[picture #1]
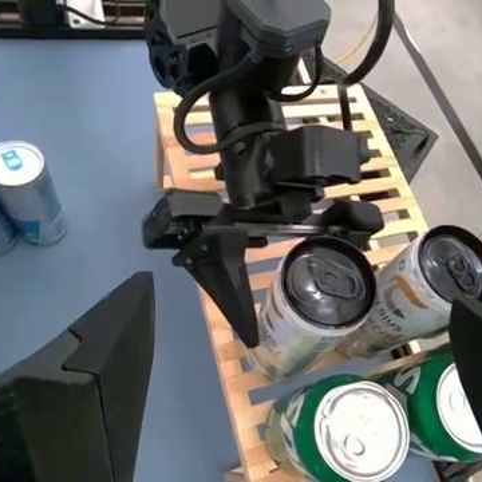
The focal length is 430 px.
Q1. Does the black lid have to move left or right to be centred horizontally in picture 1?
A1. left

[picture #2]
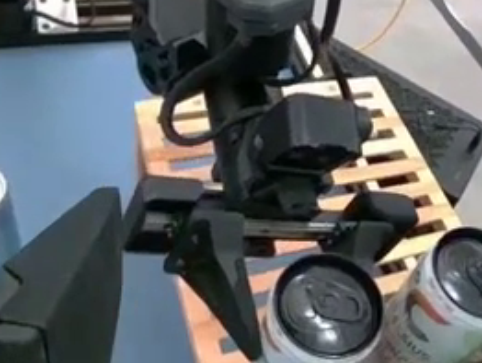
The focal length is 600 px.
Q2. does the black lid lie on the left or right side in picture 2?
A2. right

